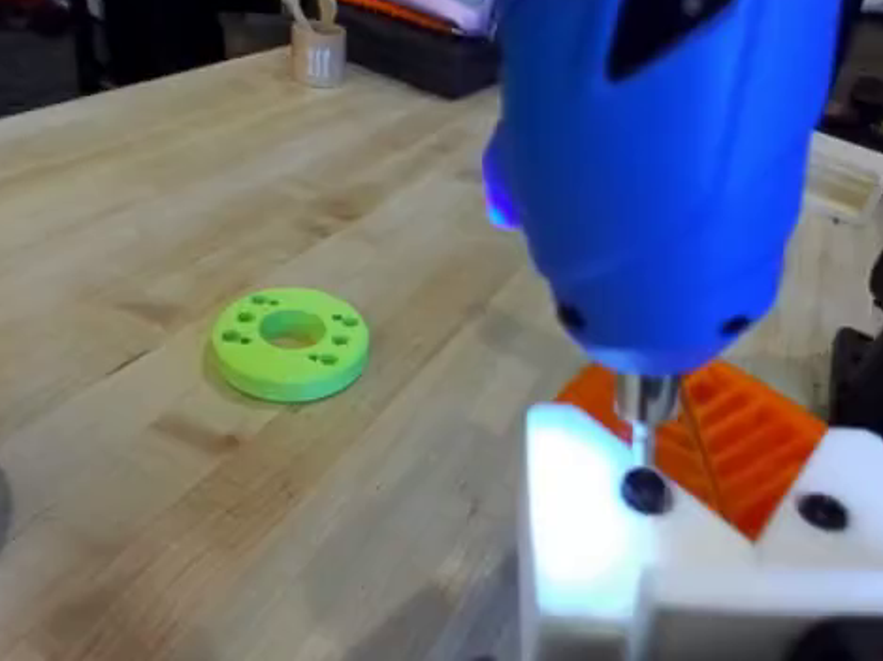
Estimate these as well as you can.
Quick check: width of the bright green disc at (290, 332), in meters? 0.088 m
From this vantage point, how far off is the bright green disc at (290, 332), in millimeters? 431 mm
